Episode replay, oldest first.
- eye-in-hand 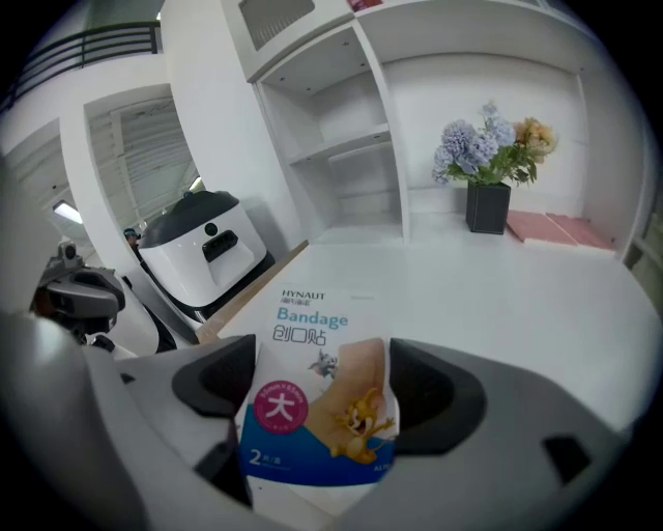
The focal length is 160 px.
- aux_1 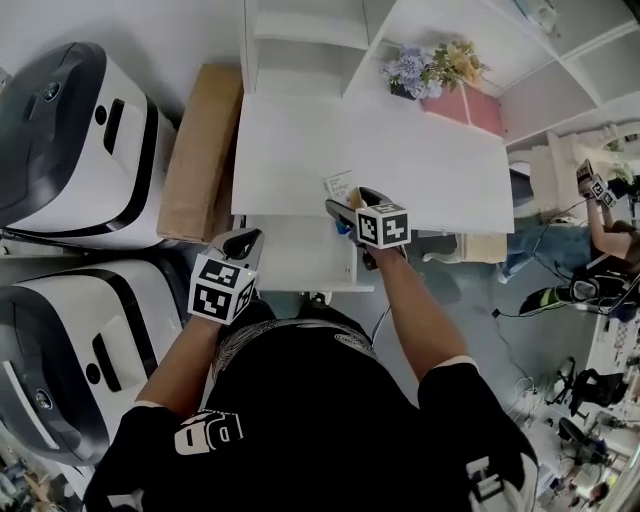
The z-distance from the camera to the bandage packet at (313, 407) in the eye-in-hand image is 6.3 centimetres.
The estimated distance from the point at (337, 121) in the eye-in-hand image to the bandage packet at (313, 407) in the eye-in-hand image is 67.8 centimetres.
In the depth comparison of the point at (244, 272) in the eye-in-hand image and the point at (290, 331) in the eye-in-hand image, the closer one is the point at (290, 331) in the eye-in-hand image.
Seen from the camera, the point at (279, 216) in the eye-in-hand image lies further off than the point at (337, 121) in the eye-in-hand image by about 41.4 centimetres.
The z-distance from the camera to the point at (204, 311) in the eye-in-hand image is 54.4 centimetres.
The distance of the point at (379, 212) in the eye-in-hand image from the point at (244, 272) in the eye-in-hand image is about 63.1 centimetres.
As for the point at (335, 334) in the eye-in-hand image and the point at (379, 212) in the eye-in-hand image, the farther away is the point at (379, 212) in the eye-in-hand image.
